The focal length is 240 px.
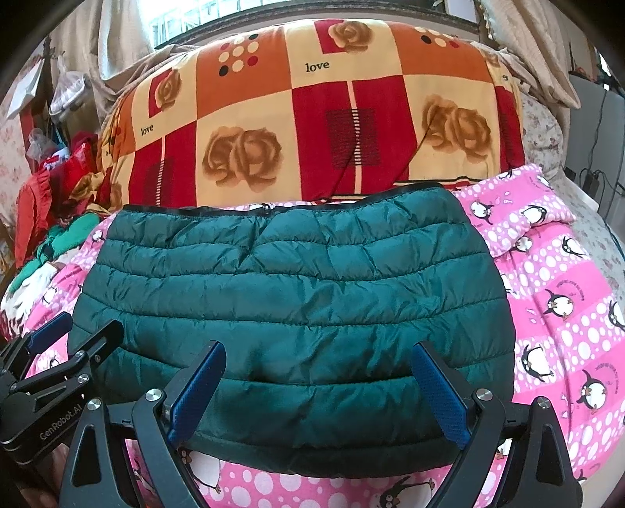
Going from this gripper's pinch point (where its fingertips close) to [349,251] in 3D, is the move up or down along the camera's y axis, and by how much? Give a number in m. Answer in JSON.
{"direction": "up", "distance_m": 0.059}

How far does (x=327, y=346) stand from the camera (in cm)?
15.0

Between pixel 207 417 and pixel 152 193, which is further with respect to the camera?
pixel 152 193

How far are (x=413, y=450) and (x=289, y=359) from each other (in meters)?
0.101

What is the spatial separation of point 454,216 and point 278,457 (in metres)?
0.250

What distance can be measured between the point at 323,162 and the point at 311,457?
483 mm

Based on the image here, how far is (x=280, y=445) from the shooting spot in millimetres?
121

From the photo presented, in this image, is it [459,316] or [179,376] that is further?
[459,316]

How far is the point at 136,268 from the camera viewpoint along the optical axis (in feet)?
0.698

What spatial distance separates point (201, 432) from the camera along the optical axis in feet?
0.408

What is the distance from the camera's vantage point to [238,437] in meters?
0.122

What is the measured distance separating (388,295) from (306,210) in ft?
0.406

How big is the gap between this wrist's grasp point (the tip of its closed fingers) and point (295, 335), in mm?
28

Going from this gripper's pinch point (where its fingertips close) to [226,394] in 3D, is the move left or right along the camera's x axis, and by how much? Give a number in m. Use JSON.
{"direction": "left", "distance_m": 0.056}

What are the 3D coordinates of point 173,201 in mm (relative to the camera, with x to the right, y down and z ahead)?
(-355, -192, 520)

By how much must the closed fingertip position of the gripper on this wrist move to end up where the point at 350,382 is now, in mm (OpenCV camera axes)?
(21, 28, 9)

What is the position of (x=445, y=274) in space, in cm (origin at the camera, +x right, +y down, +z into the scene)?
(10.5, -0.2, 17.4)

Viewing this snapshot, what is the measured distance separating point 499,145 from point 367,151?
0.320 m

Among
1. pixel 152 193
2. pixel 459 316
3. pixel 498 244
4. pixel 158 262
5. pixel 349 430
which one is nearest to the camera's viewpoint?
pixel 349 430

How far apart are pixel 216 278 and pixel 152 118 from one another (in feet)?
2.182

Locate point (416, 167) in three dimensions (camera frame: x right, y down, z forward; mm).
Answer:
(213, -227, 435)

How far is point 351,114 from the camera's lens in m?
0.423

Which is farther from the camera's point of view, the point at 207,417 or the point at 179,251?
the point at 179,251

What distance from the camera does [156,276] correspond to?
20.5 centimetres

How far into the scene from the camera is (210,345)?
10.6 centimetres

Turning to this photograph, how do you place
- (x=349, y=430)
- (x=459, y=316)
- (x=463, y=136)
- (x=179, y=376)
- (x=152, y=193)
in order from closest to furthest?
(x=179, y=376)
(x=349, y=430)
(x=459, y=316)
(x=463, y=136)
(x=152, y=193)

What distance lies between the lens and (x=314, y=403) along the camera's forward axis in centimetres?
13.1
